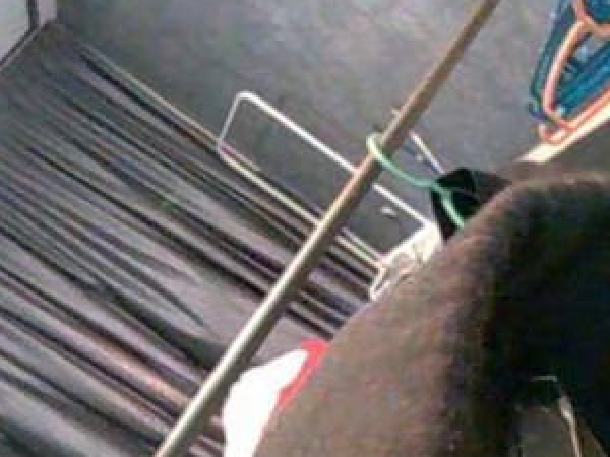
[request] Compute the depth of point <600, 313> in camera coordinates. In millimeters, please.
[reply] 94 millimeters.
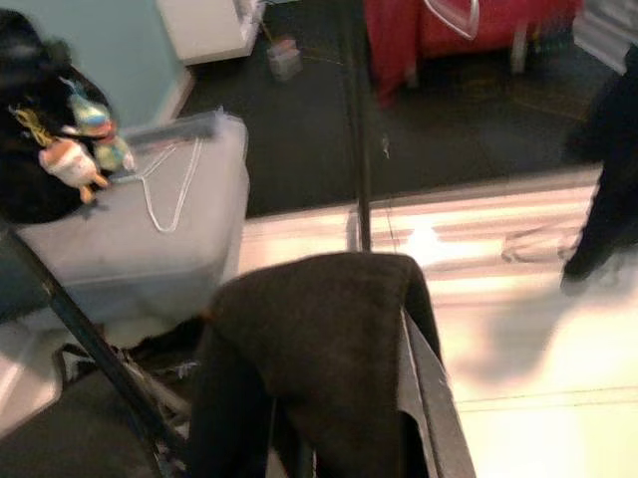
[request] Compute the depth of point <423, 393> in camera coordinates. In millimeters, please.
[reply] 72 millimeters.
